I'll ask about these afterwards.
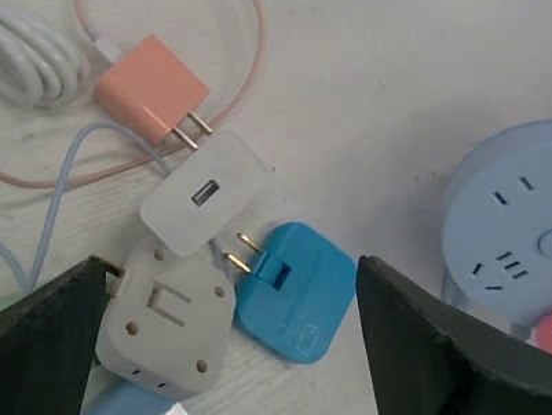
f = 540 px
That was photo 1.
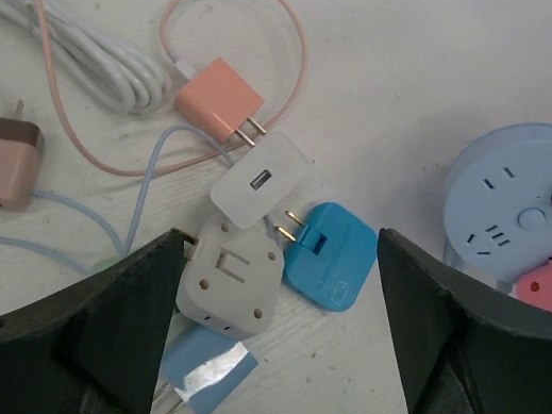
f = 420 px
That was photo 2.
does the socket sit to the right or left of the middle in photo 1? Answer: right
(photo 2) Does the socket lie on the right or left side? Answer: right
